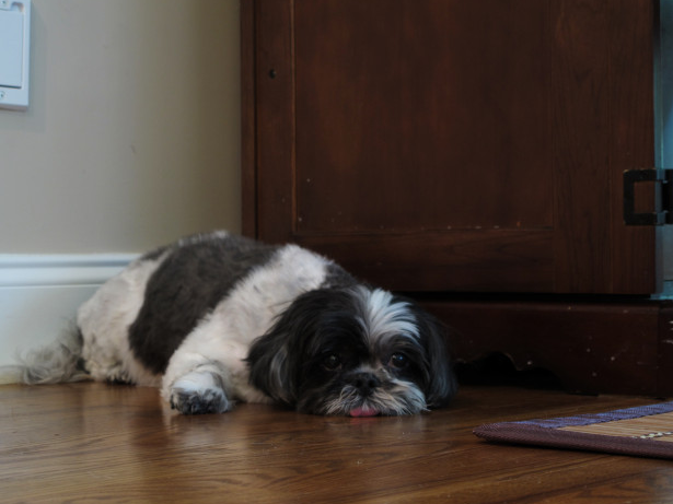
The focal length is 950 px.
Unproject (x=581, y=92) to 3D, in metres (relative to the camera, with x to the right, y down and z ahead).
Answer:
(0.60, -0.39, 2.31)

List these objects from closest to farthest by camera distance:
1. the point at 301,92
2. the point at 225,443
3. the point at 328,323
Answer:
the point at 225,443, the point at 328,323, the point at 301,92

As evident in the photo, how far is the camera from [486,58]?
8.08 feet

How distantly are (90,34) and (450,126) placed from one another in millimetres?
1159

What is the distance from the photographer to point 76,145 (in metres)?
2.86

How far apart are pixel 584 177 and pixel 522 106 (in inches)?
9.7

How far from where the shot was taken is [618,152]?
7.43ft

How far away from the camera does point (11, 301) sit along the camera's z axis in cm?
270

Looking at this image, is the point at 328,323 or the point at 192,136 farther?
the point at 192,136

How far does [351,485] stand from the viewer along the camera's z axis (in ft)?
4.13

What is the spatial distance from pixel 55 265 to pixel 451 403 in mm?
1295

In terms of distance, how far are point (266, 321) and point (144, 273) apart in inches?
24.2

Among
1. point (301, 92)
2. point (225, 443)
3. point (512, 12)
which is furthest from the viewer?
point (301, 92)

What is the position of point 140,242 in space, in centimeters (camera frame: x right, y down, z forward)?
(-62, -3, 300)

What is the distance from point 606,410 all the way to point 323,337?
2.02ft

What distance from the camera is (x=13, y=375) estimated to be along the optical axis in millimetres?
2625

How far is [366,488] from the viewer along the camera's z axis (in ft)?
4.07

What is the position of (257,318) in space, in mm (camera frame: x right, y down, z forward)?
(-188, 159, 2267)

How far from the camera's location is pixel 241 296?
2.31m

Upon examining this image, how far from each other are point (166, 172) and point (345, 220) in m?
0.66

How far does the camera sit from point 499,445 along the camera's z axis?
156cm

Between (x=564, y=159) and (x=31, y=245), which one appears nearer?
(x=564, y=159)
